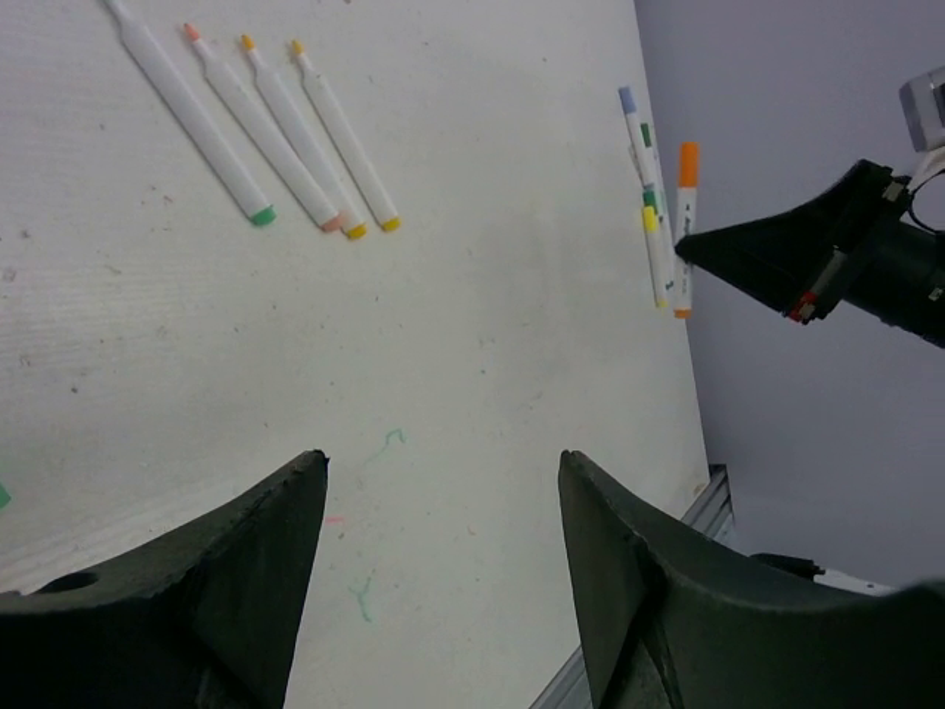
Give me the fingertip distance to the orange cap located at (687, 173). 32.8 cm.
